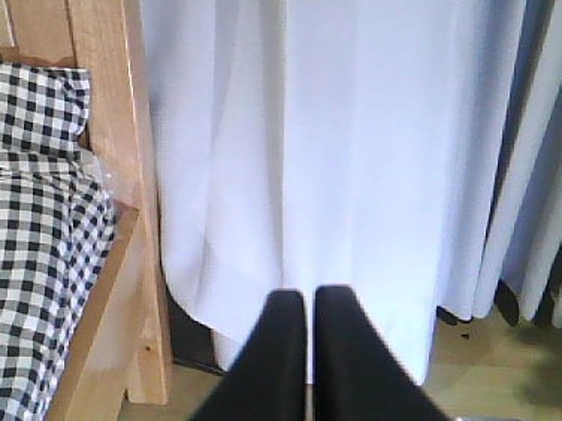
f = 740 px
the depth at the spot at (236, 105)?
approximately 966 millimetres
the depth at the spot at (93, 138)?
approximately 900 millimetres
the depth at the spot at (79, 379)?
approximately 751 millimetres
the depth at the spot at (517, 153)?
approximately 1109 millimetres
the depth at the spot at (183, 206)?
approximately 1027 millimetres
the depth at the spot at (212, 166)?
approximately 1006 millimetres
